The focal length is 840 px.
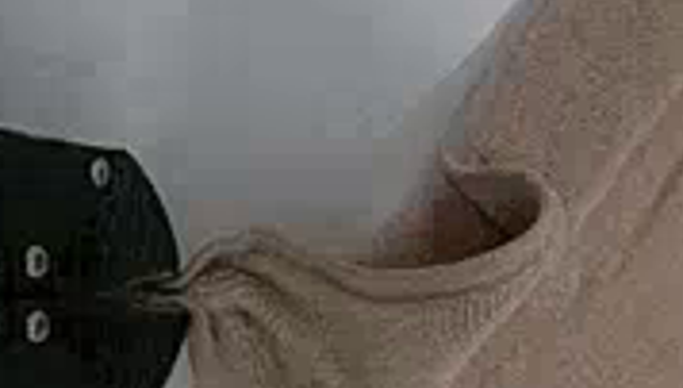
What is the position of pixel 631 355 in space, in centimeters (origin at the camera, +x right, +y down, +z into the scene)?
(10.8, 6.0, 29.5)

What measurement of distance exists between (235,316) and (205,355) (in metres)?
0.013

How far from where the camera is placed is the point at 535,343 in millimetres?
275

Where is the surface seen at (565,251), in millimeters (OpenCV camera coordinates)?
(76, 19, 273)

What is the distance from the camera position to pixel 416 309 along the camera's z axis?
23.1cm

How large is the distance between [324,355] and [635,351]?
5.18 inches

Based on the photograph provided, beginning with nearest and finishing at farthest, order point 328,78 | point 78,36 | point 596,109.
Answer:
point 78,36, point 328,78, point 596,109

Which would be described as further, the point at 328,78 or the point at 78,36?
the point at 328,78

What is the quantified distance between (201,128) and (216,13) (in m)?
0.030

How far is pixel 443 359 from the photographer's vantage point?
234mm

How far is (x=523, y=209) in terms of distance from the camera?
0.260 meters

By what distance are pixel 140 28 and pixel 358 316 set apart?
3.61 inches

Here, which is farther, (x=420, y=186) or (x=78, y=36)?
(x=420, y=186)

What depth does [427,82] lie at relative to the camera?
0.829 ft

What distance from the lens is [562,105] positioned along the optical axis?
10.56 inches

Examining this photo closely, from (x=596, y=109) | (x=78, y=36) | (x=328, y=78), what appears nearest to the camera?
(x=78, y=36)

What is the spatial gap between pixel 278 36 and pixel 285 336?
0.265ft

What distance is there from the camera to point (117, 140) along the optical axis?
22.0 centimetres

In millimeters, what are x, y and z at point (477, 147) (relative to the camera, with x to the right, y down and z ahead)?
(43, -14, 259)

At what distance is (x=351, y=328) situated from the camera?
0.229 meters

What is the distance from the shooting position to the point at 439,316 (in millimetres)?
232

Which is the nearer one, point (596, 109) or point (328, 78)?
point (328, 78)

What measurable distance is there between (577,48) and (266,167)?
0.111 meters
